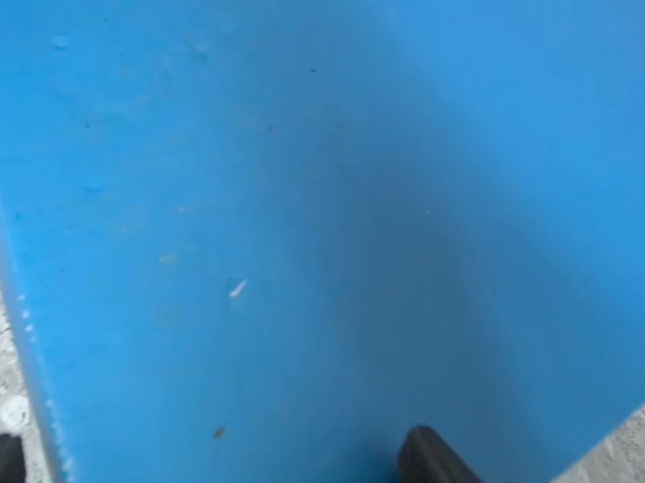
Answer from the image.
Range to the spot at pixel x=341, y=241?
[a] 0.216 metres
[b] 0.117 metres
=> [b]
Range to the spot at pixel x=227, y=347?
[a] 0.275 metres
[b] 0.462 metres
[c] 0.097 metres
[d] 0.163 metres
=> [c]
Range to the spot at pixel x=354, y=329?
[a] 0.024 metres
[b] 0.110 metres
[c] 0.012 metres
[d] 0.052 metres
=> [b]
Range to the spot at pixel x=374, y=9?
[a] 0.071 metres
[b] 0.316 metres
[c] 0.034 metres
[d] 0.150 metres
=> [d]
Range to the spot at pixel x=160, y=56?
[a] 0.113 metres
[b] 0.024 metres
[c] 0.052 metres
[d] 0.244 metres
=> [a]
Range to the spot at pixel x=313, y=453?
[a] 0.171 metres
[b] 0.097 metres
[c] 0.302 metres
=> [b]
